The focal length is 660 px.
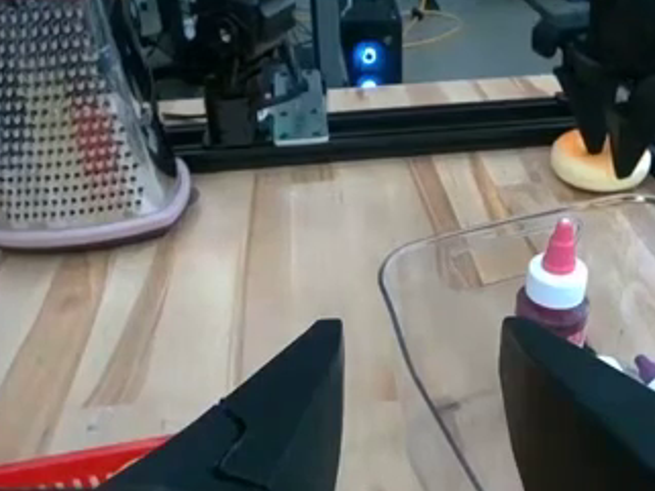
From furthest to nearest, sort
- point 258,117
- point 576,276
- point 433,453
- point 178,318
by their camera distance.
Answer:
point 258,117
point 178,318
point 433,453
point 576,276

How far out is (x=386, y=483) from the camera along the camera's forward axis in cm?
33.2

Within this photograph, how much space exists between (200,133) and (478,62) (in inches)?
110.24

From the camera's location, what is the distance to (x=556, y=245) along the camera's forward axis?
0.30m

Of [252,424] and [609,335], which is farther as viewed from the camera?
[609,335]

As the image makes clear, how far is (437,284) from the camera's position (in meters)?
0.46

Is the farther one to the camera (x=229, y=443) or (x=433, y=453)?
(x=433, y=453)

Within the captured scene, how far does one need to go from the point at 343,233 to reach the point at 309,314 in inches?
3.94

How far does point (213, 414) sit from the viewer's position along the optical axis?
7.4cm

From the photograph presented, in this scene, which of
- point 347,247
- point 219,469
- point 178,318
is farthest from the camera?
point 347,247

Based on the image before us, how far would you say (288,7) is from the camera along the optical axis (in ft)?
1.81

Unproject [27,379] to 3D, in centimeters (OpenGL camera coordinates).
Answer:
(-18.0, -8.1, -41.2)

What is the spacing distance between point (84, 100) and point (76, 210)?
3.28 inches

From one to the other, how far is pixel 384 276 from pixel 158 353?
0.16 m

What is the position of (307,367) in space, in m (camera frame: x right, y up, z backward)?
(-0.002, -0.016, -0.086)

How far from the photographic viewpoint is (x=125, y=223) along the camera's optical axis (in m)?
0.51

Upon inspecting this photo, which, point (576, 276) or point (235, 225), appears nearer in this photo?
point (576, 276)

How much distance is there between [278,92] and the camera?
65.2cm

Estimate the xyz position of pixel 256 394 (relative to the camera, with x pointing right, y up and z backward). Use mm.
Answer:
(-8, -17, -78)

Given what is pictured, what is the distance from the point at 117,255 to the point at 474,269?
0.880 ft

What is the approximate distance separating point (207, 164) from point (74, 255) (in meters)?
0.15

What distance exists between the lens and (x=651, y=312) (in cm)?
41.7

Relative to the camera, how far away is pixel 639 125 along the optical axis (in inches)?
17.35
